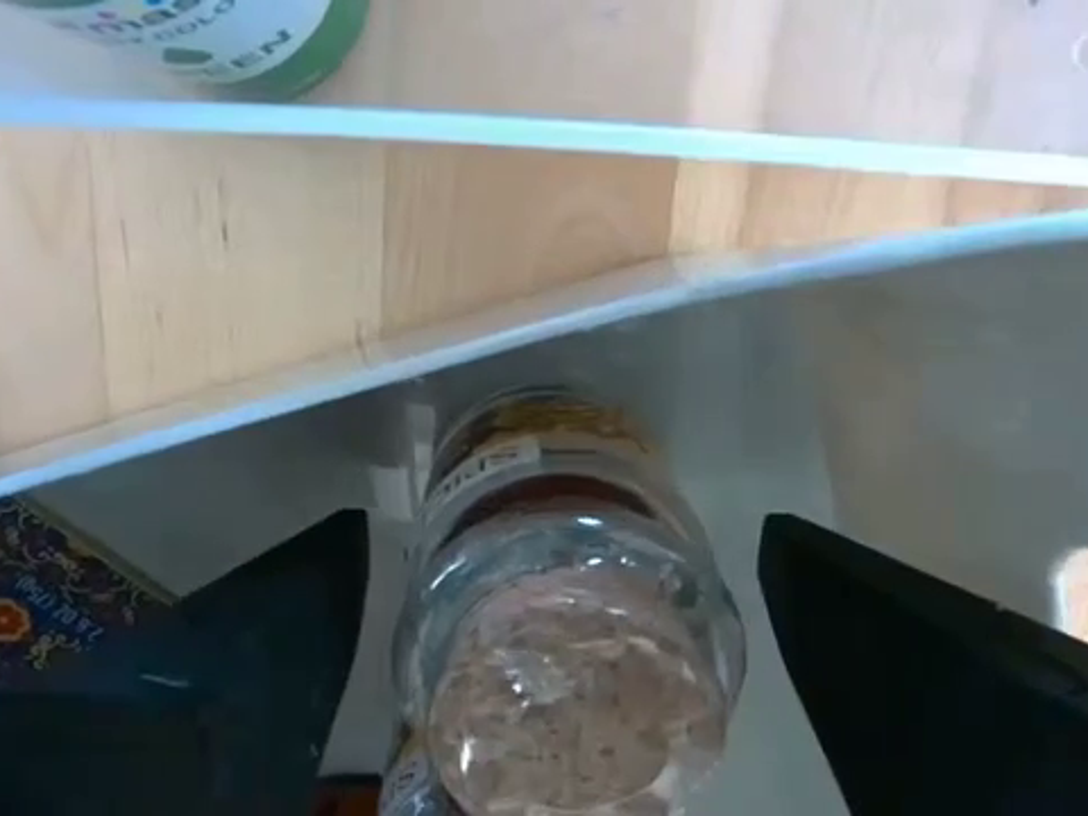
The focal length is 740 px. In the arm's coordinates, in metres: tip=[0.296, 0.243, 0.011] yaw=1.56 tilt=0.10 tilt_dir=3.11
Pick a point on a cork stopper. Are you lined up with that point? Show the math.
Cork stopper: at (581, 710)
Spot straight below the gripper: (561, 543)
Gap right in the image ≈ -0.002 m
Gap up in the image ≈ -0.001 m
Image right, in the arm's axes = (cos(yaw), sin(yaw)) = (cos(1.56), sin(1.56)) = (0.011, 1.000)
Image up, in the arm's axes = (-sin(yaw), cos(yaw)) = (-1.000, 0.011)
Move = gap right × image right + gap up × image up = -0.002 × (0.011, 1.000) + (-0.001) × (-1.000, 0.011) = (0.001, -0.002) m
Goal = tip + move = (0.296, 0.243) + (0.001, -0.002) = (0.297, 0.241) m
Distance to move = √(0.001² + (-0.002)²) = 0.002 m
Lined up (within 0.02 m)? 0.002 < 0.02, so yes
